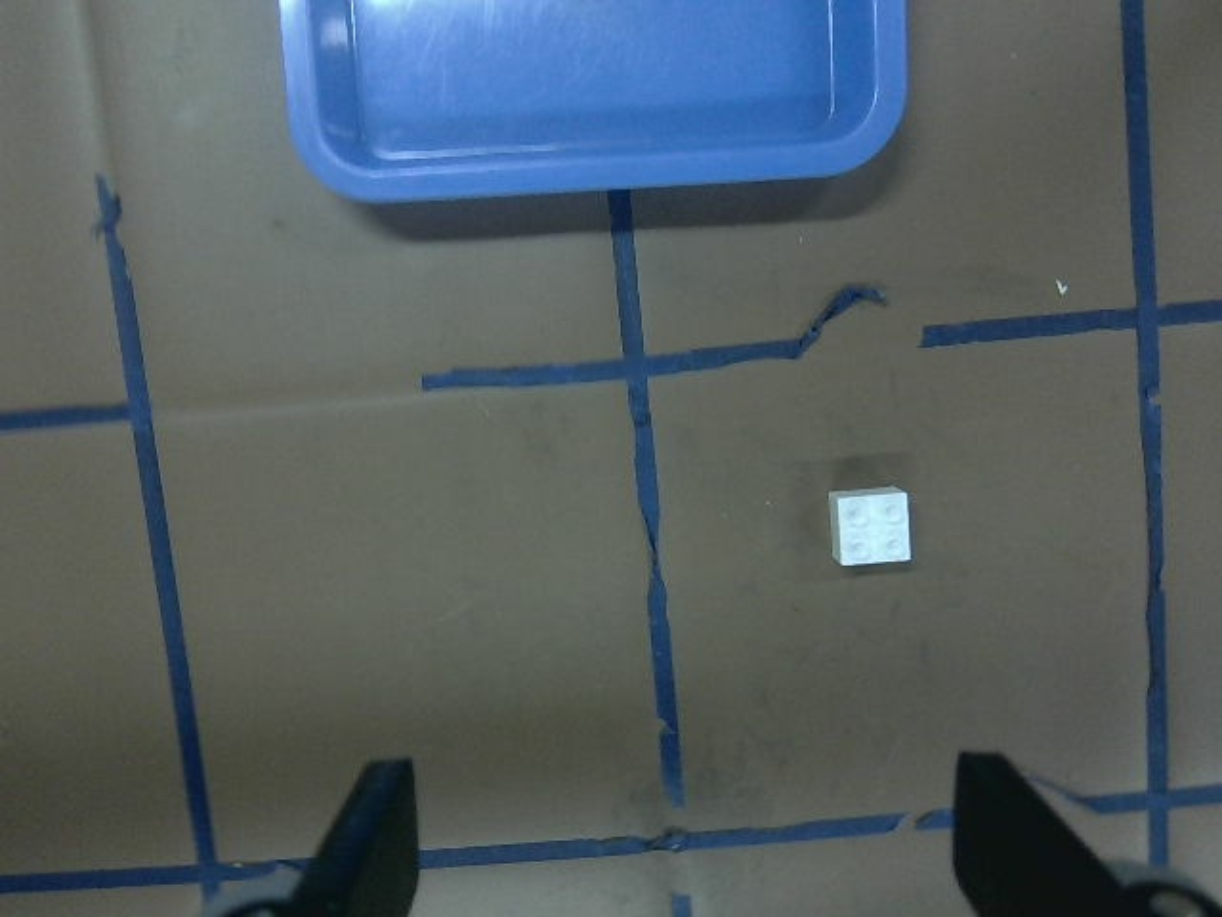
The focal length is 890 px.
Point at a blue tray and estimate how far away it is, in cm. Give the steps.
Location: (422, 100)
Endpoints: (289, 101), (904, 101)
Size in the image = 904 - 289 = 615 px
Actual size ~ 26.2 cm
Distance from the camera = focal length * actual size / size in the image = 890 * 26.2 / 615 = 37.9 cm
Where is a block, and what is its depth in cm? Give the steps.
Location: (867, 516)
Endpoints: (831, 529), (907, 523)
Size in the image = sqrt((907 - 831)**2 + (529 - 523)**2) = 76 px
Actual size ~ 3.4 cm
Distance from the camera = focal length * actual size / size in the image = 890 * 3.4 / 76 = 39.8 cm
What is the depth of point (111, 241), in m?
0.421
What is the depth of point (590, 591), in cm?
43.4
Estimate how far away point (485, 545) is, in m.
0.433
